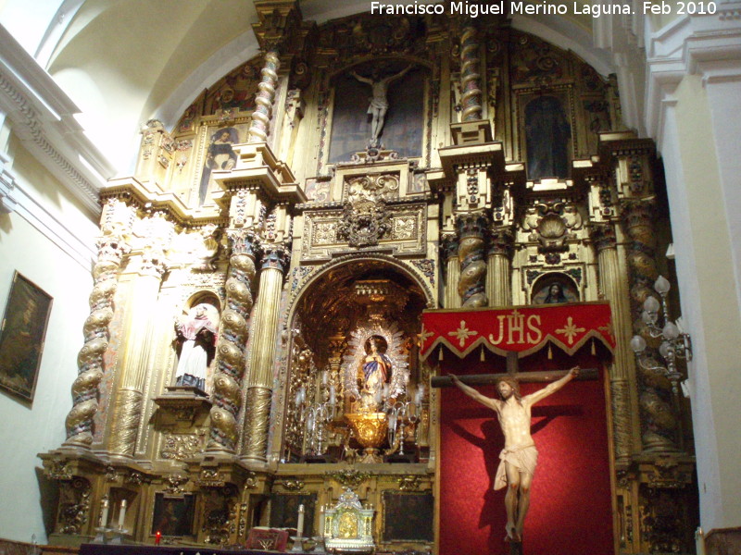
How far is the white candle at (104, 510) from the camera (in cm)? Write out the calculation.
Opposite edges: (105, 497), (102, 528)
Actual span ≈ 40.9 cm
Apparent span = √((105 − 102)² + (528 − 497)²) = 31 px
Focal length ≈ 770 px
Distance from the camera = focal length × actual span ÷ apparent span = 770 × 40.9 ÷ 31 = 1015.9 cm
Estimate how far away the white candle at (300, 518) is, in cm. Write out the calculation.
Opposite edges: (301, 503), (299, 537)
Actual span ≈ 39.2 cm
Apparent span = √((301 − 299)² + (537 − 503)²) = 34 px
Distance from the camera = focal length × actual span ÷ apparent span = 770 × 39.2 ÷ 34 = 887.8 cm
